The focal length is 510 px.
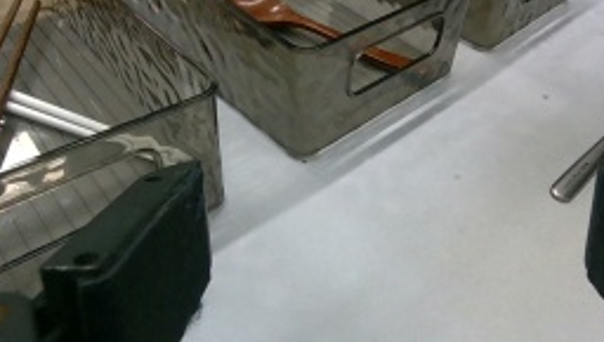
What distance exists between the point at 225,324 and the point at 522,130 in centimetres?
22.2

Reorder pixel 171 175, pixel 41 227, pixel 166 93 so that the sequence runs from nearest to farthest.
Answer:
1. pixel 171 175
2. pixel 41 227
3. pixel 166 93

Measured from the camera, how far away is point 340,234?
0.875 ft

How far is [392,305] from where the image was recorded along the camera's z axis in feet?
0.78

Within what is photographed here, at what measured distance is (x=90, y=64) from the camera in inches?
14.13

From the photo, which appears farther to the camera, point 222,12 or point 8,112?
point 8,112

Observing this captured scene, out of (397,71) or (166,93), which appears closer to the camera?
(166,93)

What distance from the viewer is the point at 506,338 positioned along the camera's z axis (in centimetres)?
22.6

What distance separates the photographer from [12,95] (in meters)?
0.32

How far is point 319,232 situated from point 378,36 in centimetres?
11.0

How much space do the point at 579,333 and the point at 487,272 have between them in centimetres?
4.9

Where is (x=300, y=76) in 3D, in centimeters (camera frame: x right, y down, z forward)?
(0.0, -4.8, 25.8)

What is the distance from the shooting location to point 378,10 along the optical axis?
15.67 inches

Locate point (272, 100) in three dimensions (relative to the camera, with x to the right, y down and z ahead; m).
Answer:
(-0.016, -0.040, 0.290)

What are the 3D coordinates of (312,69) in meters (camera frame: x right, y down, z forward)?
(0.006, -0.051, 0.256)

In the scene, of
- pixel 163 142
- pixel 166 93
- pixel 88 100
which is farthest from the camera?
pixel 88 100

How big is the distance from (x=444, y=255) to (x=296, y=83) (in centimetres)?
11.6

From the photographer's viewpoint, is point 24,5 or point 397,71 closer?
point 397,71

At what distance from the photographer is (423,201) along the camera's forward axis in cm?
28.2

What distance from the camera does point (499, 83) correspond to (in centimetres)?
36.1

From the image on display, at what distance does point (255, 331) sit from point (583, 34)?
370 millimetres

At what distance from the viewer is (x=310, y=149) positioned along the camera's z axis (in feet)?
0.98

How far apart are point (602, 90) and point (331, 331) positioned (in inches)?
10.95
